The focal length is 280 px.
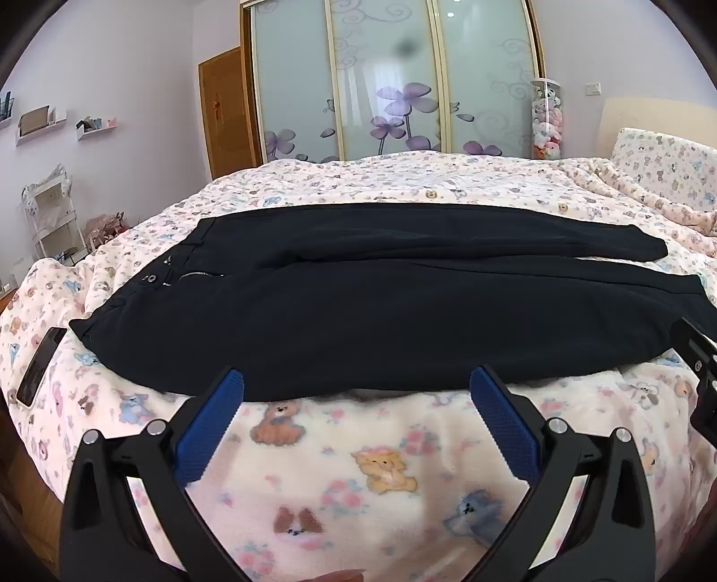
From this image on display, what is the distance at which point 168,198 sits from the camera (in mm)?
2239

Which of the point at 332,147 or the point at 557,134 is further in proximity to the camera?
the point at 332,147

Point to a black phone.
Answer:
[41,365]

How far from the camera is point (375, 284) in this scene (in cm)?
26.0

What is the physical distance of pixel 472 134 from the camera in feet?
5.87

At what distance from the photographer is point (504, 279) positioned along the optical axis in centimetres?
24.8

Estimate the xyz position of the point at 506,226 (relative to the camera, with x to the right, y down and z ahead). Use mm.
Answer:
(218, -98, 355)

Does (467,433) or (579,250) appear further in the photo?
(579,250)

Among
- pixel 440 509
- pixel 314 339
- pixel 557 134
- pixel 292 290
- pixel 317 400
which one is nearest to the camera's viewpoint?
pixel 440 509

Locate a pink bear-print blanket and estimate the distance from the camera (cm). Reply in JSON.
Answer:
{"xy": [359, 484], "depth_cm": 10.7}

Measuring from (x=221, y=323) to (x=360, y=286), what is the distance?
0.13m

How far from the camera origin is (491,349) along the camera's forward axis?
0.17 meters

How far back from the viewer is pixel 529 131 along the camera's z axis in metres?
1.65

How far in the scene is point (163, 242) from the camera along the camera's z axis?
1.560ft

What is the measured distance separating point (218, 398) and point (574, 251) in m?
0.42

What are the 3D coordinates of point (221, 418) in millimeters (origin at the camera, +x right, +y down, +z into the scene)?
(-49, 45, 83)

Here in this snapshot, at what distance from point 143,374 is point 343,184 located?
2.272 ft

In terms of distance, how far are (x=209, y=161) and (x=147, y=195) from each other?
3.583 feet

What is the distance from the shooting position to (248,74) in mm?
1711
